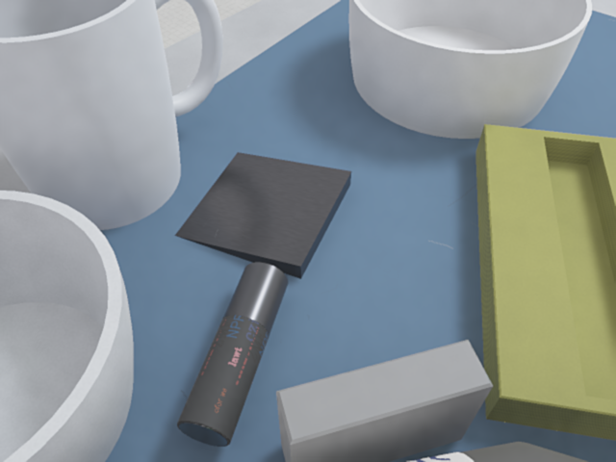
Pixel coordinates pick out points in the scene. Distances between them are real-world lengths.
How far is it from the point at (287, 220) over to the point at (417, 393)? 10.9 cm.
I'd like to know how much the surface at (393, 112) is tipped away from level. 80 deg.
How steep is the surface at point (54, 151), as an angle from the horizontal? 87 deg.
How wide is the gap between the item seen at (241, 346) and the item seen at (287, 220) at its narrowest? 0.8 cm.
